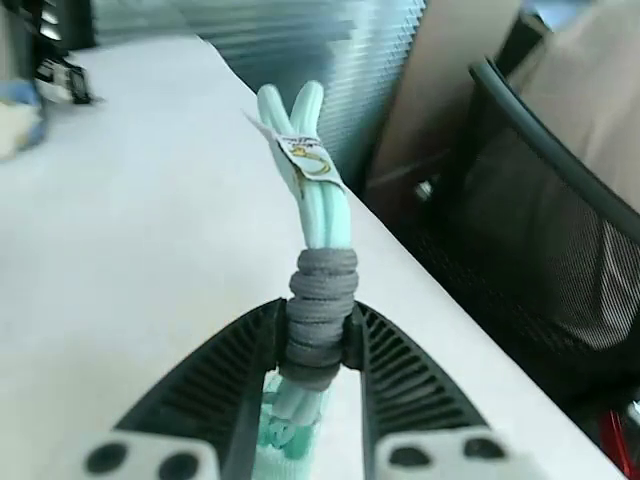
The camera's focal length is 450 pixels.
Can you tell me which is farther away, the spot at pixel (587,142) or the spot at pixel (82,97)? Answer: It would be the spot at pixel (587,142).
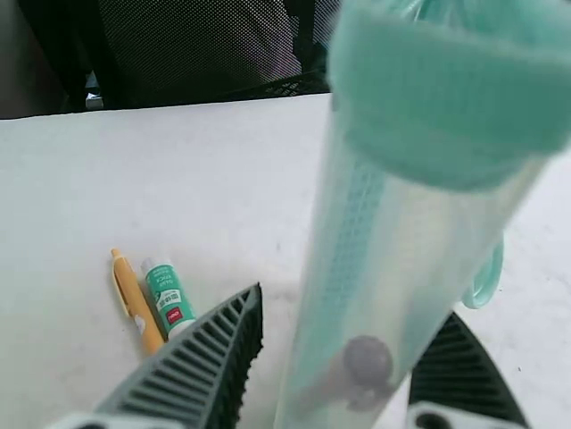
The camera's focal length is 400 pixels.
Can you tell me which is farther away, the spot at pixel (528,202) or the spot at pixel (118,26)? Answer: It would be the spot at pixel (118,26).
